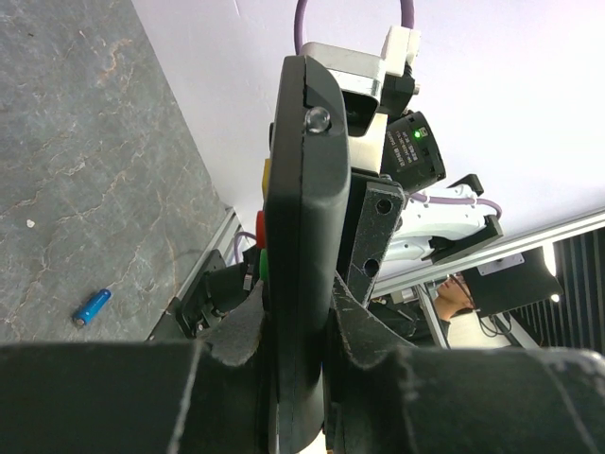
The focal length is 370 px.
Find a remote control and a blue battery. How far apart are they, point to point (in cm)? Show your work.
Remote control: at (304, 189), depth ≈ 5.9 cm
Blue battery: at (92, 307), depth ≈ 30.6 cm
Offset across the image ≈ 19.4 cm
Depth offset = 30.6 - 5.9 = 24.7 cm
Distance = sqrt(offset across the image^2 + depth offset^2) = sqrt(19.4^2 + 24.7^2) = 31.4 cm
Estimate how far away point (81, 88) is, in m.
0.406
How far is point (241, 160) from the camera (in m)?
0.765
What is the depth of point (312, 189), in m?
0.059
